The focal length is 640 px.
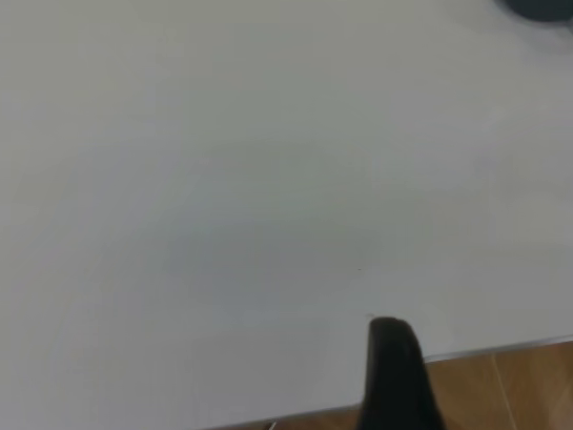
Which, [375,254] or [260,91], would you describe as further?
[260,91]

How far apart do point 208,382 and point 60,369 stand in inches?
3.91

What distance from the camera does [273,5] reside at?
1.859ft

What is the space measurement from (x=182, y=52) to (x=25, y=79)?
130mm

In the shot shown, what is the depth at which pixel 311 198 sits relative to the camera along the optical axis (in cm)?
48.3

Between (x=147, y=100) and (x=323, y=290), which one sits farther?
(x=147, y=100)

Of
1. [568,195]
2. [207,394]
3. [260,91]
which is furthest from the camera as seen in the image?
[260,91]

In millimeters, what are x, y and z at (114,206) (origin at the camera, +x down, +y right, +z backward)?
(-6, -129, -484)

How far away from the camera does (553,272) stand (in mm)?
454

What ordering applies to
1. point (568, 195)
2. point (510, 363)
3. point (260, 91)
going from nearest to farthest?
1. point (568, 195)
2. point (260, 91)
3. point (510, 363)

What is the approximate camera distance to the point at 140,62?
54.3cm

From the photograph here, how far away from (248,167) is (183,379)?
16.5 cm

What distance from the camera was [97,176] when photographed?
0.495 metres

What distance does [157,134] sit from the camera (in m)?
0.511

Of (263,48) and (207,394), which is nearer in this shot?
(207,394)

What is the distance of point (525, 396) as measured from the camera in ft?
3.872

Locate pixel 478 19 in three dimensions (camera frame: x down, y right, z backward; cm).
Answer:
(-16.8, 16.4, -55.5)

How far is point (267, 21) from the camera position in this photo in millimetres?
559

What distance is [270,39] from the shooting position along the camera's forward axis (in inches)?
21.67

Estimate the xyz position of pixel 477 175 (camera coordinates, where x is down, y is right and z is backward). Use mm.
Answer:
(-30, 145, -489)

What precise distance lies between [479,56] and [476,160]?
0.332 feet

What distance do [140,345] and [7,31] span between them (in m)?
0.310

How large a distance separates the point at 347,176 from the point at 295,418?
181 mm
